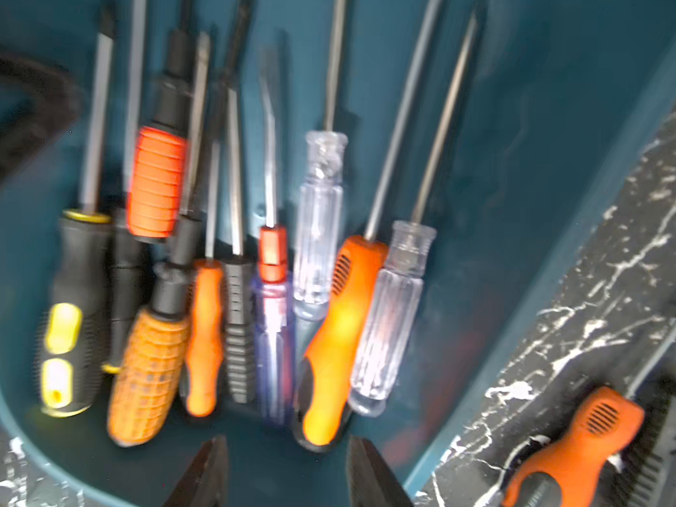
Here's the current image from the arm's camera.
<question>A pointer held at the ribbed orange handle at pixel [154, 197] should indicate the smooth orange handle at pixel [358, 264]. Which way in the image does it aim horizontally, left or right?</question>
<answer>Right</answer>
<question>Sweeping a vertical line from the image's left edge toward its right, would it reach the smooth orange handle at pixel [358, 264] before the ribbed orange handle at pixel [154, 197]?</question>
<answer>No</answer>
